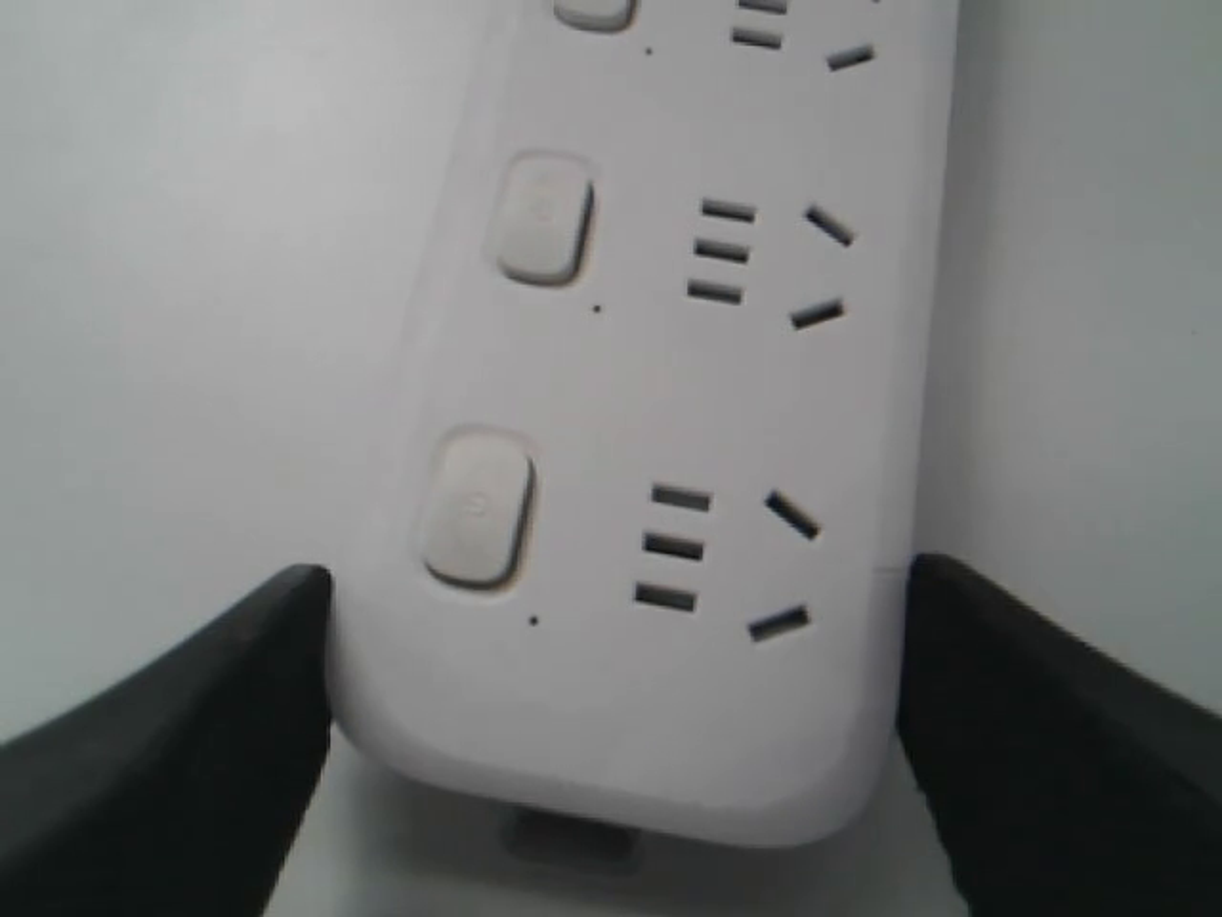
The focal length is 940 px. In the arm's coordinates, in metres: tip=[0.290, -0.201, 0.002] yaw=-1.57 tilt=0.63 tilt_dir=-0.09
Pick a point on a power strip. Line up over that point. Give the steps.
Power strip: pixel (621, 610)
Where the gripper would land: (620, 666)
Gap right in the picture ~ 0.000 m
Gap up in the picture ~ 0.007 m
Picture right, in the arm's axes = (cos(yaw), sin(yaw)) = (cos(-1.57), sin(-1.57)) = (0.001, -1.000)
Picture up, in the arm's axes = (-sin(yaw), cos(yaw)) = (1.000, 0.001)
Move = gap right * picture right + gap up * picture up = 0.000 * (0.001, -1.000) + 0.007 * (1.000, 0.001) = (0.007, 0.000) m
New position = tip + move = (0.290, -0.201) + (0.007, 0.000) = (0.297, -0.201) m
Length of the move = sqrt(0.007**2 + 0.000**2) = 0.007 m
Lined up before moving (within 0.02 m)? 0.007 < 0.02, so yes
